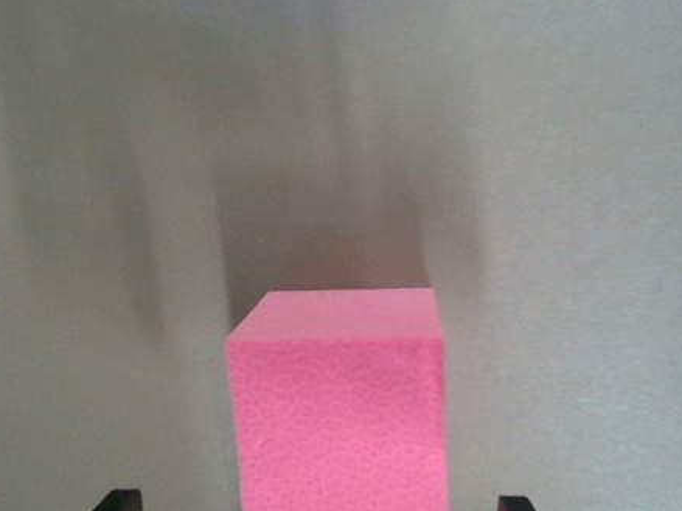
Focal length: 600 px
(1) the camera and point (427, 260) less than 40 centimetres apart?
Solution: yes
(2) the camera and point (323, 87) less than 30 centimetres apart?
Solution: yes
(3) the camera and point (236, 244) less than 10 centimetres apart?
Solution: no
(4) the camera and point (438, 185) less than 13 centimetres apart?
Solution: no
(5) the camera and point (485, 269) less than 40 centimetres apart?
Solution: yes
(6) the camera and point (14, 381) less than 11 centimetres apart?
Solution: no
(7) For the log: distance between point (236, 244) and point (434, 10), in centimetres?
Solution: 10.2 centimetres
